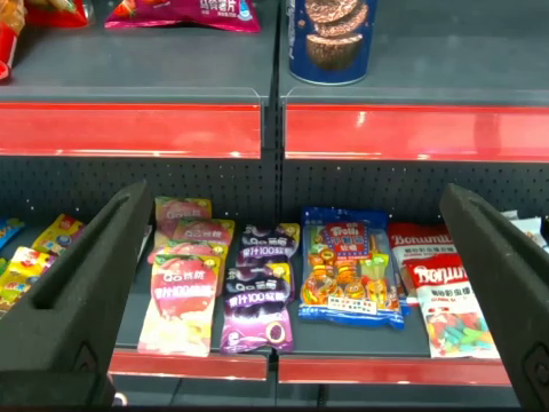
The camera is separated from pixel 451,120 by 11 inches.
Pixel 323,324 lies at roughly 23 inches from the camera.
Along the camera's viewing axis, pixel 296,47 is 12 inches out.
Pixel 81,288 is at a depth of 3 inches.
